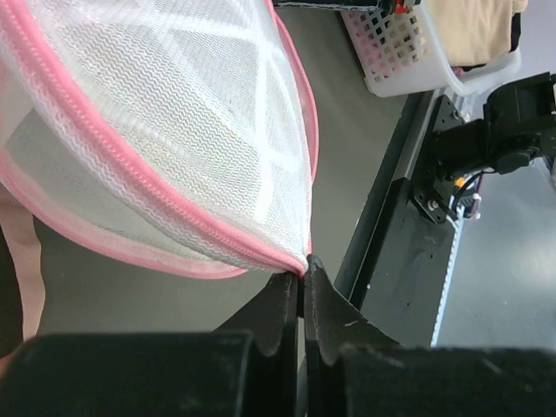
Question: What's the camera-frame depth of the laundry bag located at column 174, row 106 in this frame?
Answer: The laundry bag located at column 174, row 106 sits about 10.5 centimeters away.

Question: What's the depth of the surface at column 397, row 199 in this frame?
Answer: The surface at column 397, row 199 sits about 44.3 centimeters away.

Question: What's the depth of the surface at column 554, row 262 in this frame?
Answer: The surface at column 554, row 262 sits about 72.1 centimeters away.

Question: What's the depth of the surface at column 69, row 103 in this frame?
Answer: The surface at column 69, row 103 sits about 8.0 centimeters away.

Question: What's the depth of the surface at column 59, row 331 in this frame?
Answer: The surface at column 59, row 331 sits about 22.2 centimeters away.

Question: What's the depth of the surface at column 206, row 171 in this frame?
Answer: The surface at column 206, row 171 sits about 10.8 centimeters away.

